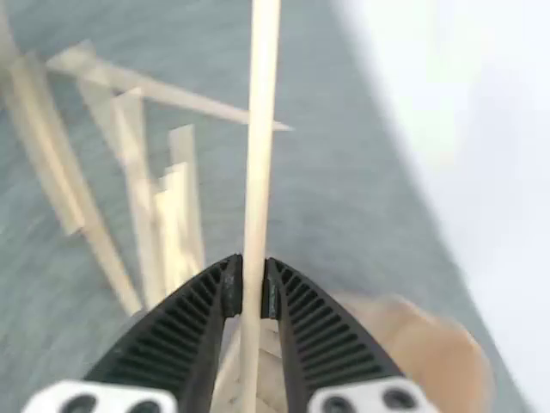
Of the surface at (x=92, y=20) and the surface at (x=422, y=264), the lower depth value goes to the surface at (x=92, y=20).
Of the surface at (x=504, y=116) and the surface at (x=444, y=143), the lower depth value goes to the surface at (x=504, y=116).
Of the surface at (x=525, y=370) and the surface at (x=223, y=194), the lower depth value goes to the surface at (x=223, y=194).
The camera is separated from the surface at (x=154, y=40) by 0.33 meters.
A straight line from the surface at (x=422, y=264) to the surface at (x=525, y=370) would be 0.20 meters long.
